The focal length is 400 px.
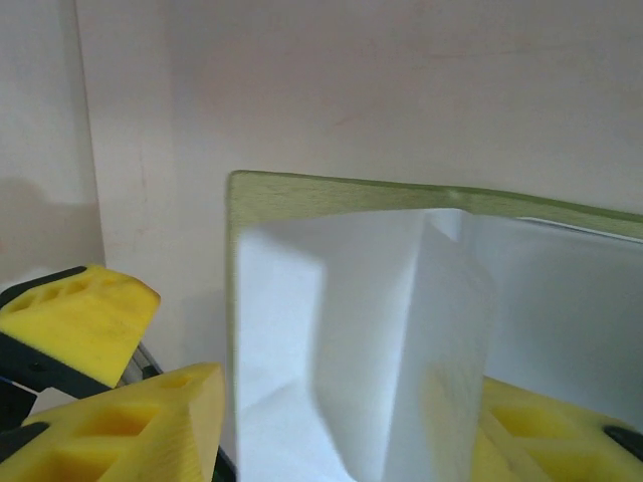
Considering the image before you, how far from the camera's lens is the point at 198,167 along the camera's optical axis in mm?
269

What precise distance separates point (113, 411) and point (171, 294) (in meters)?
0.30

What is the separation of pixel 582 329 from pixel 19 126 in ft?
1.98

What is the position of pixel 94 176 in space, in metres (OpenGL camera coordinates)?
(-0.308, 0.089, -0.538)

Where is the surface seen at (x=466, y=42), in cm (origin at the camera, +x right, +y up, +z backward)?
(4.3, 5.8, -11.5)

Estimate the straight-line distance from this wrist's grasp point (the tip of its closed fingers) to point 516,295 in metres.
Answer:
0.06

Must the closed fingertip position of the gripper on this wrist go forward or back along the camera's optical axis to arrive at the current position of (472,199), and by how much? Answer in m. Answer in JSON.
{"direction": "forward", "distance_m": 0.026}

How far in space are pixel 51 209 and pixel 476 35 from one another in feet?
1.89

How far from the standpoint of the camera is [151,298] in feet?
0.52

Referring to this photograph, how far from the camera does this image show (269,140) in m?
0.20

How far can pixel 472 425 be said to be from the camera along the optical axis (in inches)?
2.62

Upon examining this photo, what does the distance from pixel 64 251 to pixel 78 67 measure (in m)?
0.25

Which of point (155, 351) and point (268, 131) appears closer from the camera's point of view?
point (268, 131)

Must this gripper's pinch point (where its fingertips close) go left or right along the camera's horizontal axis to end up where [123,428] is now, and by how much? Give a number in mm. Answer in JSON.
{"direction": "left", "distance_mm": 39}

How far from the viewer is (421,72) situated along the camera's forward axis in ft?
0.42

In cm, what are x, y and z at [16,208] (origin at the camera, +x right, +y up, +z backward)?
(-38.6, 4.2, -49.8)

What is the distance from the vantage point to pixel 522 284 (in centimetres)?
11.2

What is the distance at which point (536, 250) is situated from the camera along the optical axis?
0.356 feet

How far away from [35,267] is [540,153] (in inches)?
24.09

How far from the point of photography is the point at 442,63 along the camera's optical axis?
0.398ft

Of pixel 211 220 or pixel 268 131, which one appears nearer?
pixel 268 131

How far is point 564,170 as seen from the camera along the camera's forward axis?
10.0 cm

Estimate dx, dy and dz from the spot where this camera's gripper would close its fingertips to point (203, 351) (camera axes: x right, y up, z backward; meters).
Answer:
(-0.093, -0.054, -0.218)

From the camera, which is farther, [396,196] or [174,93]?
[174,93]

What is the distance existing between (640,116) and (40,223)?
61.7 centimetres

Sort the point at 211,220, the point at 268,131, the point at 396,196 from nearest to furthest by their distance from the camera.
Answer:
the point at 396,196 → the point at 268,131 → the point at 211,220

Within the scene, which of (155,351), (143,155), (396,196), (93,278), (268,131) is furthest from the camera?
(155,351)
